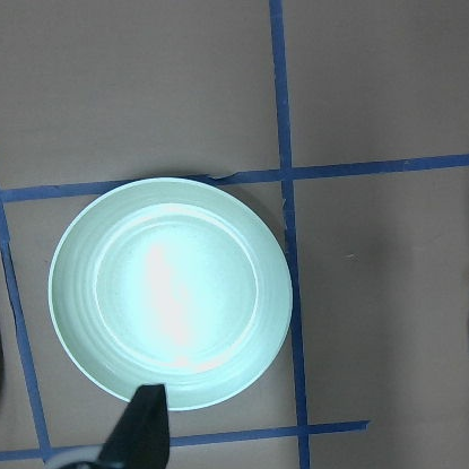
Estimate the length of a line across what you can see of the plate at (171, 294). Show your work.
Physical size ≈ 19.8 cm
Edges: (51, 267), (289, 318)
Apparent size = √((289 − 51)² + (318 − 267)²) = 243 px
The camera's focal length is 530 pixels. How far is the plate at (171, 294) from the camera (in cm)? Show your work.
Distance from the camera = focal length × physical size / apparent size = 530 × 19.8 / 243 = 43.2 cm
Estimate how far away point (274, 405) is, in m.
0.487
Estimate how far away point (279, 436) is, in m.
0.495
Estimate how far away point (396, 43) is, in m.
0.416
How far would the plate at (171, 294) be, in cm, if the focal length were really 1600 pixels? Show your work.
Distance from the camera = focal length × physical size / apparent size = 1600 × 19.8 / 243 = 130.4 cm
